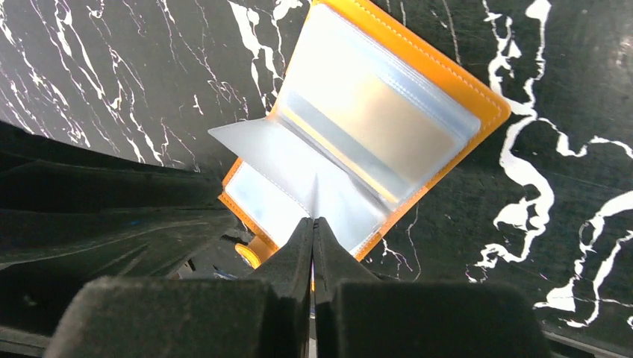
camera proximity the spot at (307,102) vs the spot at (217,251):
spot at (307,102)
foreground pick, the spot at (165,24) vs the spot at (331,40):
spot at (331,40)
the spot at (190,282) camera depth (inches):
1.3
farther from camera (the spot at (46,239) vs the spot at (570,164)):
spot at (570,164)
